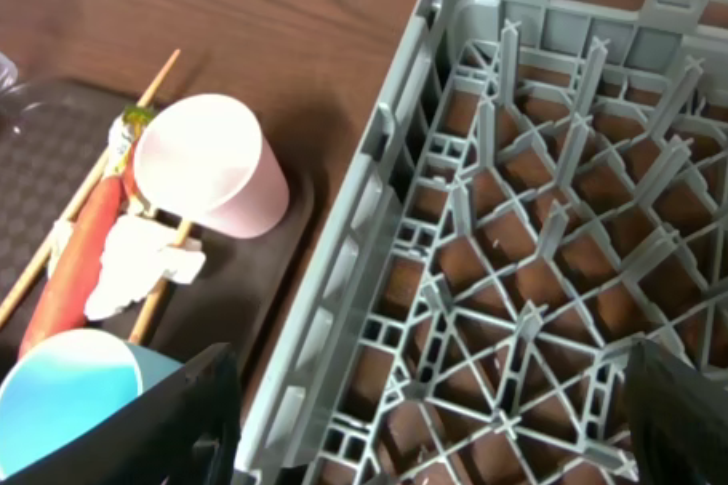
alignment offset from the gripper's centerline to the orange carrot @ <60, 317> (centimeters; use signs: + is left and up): 24.4, -13.8
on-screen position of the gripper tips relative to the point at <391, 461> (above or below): above
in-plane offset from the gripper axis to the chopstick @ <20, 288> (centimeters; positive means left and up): 29.1, -13.6
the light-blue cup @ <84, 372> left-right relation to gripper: left
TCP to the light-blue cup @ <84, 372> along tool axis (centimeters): 14.4
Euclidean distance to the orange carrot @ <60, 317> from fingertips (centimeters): 34.1
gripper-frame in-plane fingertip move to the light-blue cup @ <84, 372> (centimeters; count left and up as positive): 19.5, -13.5
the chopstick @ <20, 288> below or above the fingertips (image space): above
